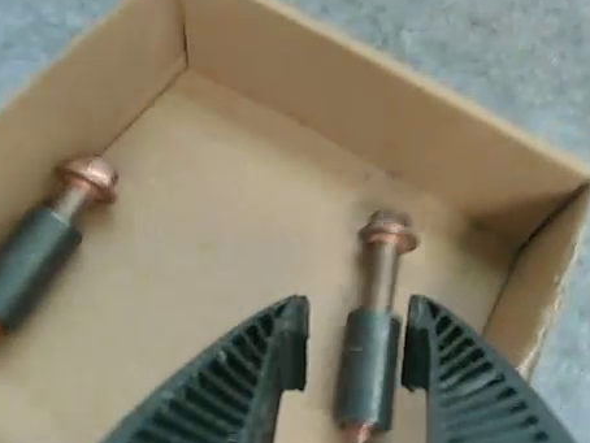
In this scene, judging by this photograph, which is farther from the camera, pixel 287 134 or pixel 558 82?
pixel 558 82

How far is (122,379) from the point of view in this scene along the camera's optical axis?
0.186m

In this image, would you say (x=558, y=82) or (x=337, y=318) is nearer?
(x=337, y=318)

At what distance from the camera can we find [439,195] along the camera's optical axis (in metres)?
0.217

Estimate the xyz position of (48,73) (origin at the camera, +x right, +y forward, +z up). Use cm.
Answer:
(-7.0, 17.5, 4.2)

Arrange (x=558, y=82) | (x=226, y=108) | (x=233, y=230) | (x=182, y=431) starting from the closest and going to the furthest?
1. (x=182, y=431)
2. (x=233, y=230)
3. (x=226, y=108)
4. (x=558, y=82)

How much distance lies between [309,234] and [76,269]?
0.254 ft

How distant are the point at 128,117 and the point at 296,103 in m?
0.062

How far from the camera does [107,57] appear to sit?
0.193m

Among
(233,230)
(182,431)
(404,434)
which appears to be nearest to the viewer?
(182,431)

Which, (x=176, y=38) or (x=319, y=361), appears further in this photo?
(x=176, y=38)

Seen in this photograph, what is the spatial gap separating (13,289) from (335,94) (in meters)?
0.118

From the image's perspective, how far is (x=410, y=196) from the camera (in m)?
0.221

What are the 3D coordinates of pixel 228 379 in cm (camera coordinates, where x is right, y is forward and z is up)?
(-1.1, 10.2, -2.7)

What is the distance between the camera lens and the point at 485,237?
217 mm

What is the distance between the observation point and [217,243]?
208 millimetres

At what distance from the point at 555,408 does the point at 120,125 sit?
182 millimetres

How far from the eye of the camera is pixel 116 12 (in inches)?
7.35

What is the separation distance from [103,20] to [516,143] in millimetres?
133

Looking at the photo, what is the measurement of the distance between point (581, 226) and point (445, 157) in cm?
5.3

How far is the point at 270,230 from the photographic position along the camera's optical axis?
21.1 centimetres

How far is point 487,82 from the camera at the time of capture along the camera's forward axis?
0.831 feet

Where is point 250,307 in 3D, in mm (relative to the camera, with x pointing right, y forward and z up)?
(-15, 199, -29)
